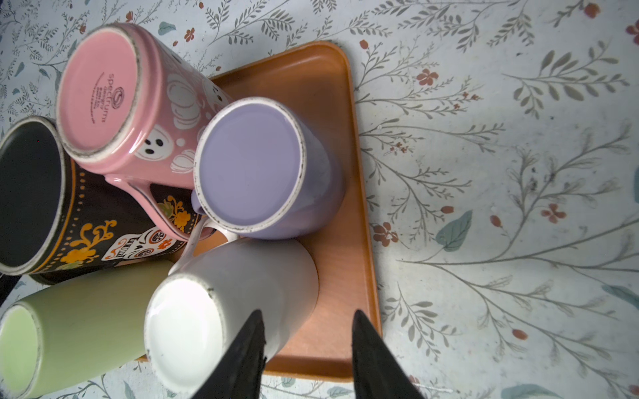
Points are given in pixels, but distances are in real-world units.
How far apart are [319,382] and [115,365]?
0.548 ft

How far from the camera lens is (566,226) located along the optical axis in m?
0.148

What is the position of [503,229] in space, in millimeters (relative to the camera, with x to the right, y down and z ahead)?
(139, 23, 158)

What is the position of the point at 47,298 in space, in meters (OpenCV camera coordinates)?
(-0.184, 0.069, 0.157)

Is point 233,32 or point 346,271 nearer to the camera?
point 346,271

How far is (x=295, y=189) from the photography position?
11.6 cm

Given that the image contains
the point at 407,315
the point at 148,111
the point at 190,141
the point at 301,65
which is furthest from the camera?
the point at 301,65

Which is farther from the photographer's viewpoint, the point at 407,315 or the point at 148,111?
the point at 407,315

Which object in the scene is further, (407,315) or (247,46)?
(247,46)

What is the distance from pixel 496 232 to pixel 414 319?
8.4 centimetres

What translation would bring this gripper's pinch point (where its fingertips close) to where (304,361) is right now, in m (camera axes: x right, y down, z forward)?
(-0.002, 0.082, 0.094)

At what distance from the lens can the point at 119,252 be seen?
180 millimetres

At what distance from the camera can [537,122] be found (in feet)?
0.519

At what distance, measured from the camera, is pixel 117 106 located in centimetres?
12.6

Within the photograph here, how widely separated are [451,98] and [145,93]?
0.209m

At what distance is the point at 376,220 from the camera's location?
0.186 meters

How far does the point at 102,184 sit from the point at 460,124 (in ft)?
0.866

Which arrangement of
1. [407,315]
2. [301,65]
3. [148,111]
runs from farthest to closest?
[301,65] > [407,315] > [148,111]

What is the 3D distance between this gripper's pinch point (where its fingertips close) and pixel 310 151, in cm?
7.7

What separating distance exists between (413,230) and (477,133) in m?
0.084

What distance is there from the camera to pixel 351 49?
20.8cm

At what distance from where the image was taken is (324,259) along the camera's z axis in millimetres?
194

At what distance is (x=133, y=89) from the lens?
12.0 centimetres

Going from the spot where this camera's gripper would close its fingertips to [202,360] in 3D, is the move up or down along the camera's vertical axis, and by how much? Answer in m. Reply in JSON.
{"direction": "down", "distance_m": 0.022}

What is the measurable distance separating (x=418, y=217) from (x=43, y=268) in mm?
263

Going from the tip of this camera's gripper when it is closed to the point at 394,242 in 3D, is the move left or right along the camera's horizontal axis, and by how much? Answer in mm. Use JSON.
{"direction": "right", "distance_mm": 71}

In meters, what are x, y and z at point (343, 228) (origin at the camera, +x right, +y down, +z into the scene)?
(0.030, 0.028, 0.191)
